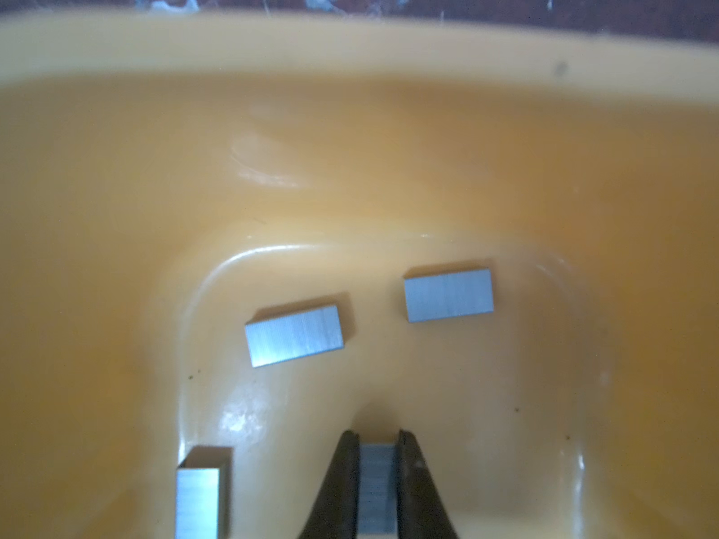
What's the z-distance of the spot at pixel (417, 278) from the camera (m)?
The estimated depth of the spot at pixel (417, 278) from the camera is 0.088 m.

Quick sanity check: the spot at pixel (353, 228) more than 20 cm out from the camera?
no

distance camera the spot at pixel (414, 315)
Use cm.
The depth of the spot at pixel (414, 315) is 8.8 cm.

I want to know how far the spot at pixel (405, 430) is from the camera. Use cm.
Seen from the camera, the spot at pixel (405, 430) lies at a depth of 9.0 cm.

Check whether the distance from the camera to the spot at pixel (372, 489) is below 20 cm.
yes

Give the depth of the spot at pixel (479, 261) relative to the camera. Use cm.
Measured from the camera, the spot at pixel (479, 261) is 9.2 cm away.

